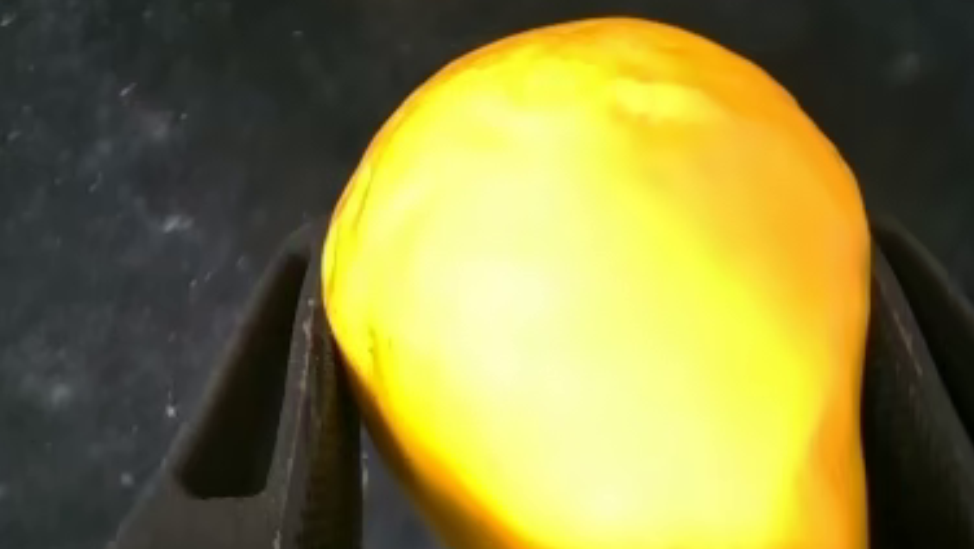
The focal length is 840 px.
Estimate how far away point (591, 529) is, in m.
0.070
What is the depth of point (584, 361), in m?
0.073
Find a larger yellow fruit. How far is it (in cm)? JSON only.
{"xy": [594, 275], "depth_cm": 7.5}
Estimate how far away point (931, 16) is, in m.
0.166
